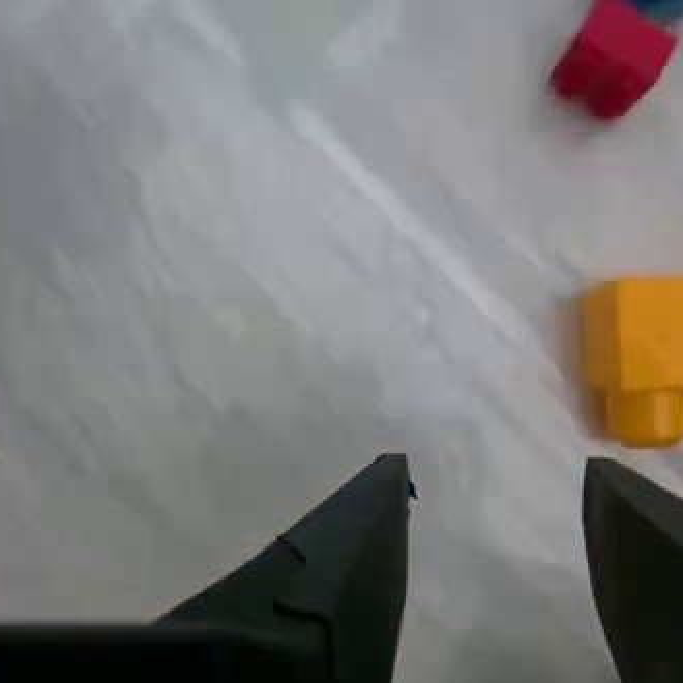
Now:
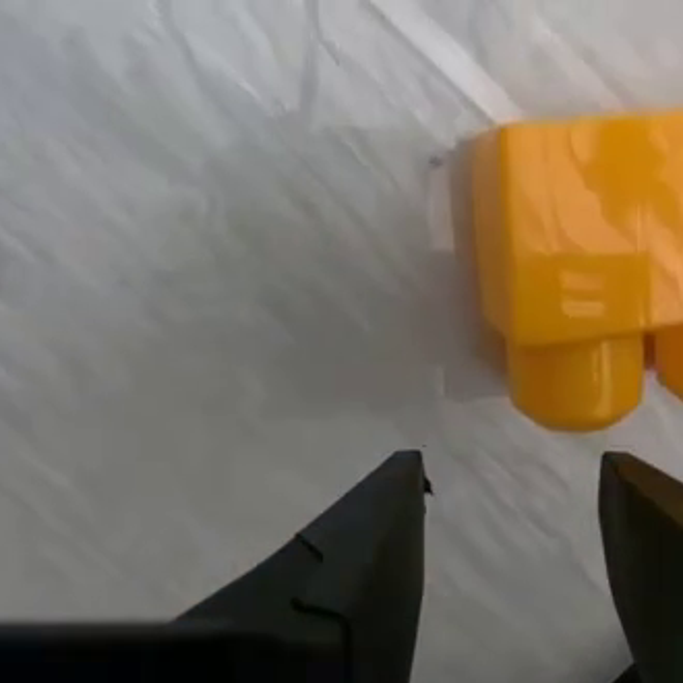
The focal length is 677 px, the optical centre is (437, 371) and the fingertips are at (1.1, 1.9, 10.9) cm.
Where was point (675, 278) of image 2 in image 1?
out of view
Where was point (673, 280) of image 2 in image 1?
out of view
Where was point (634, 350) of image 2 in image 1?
[680, 399]
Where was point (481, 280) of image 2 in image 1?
[589, 364]
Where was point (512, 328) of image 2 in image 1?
[619, 379]
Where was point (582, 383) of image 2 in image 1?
[653, 417]
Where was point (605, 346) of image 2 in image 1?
[664, 395]
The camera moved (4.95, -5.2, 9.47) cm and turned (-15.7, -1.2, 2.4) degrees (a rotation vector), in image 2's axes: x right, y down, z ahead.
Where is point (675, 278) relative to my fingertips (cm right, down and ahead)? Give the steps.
In image 1: out of view, so can't triangulate
Depth ≈ 12.0 cm
Right of the camera = (x − centre x) × depth / focal length = (675 − 437) × 12.0 / 677 = 4.2 cm
Down from the camera = (y − centre y) × depth / focal length = (278 − 371) × 12.0 / 677 = -1.6 cm
From the fingertips = (right, down, depth) − fingertips = (4.2, -1.6, 12.0) − (1.1, 1.9, 10.9) = (3.1, -3.5, 1.1) cm
Would the fingertips close on that exact spot? no
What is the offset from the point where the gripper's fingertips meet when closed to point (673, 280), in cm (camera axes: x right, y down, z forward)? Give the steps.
In image 1: out of view, so can't triangulate
Depth ≈ 12.0 cm
Right of the camera = (x − centre x) × depth / focal length = (673 − 437) × 12.0 / 677 = 4.2 cm
Down from the camera = (y − centre y) × depth / focal length = (280 − 371) × 12.0 / 677 = -1.6 cm
From the fingertips = (right, down, depth) − fingertips = (4.2, -1.6, 12.0) − (1.1, 1.9, 10.9) = (3.1, -3.5, 1.1) cm
Would the fingertips close on that exact spot? no
